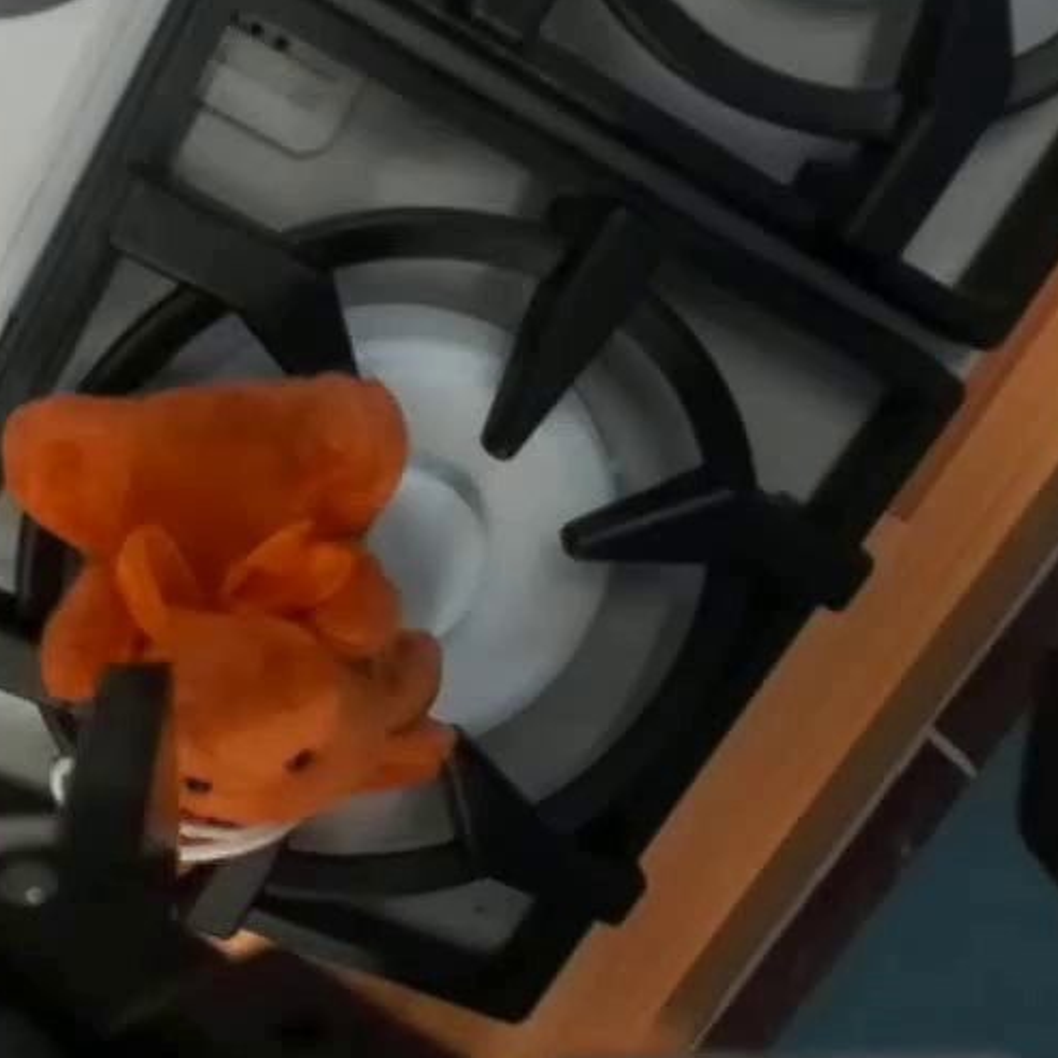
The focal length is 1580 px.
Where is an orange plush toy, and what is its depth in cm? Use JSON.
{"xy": [265, 628], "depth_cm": 19.2}
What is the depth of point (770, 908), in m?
0.298
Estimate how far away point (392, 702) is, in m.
0.204
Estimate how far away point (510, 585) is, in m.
0.239
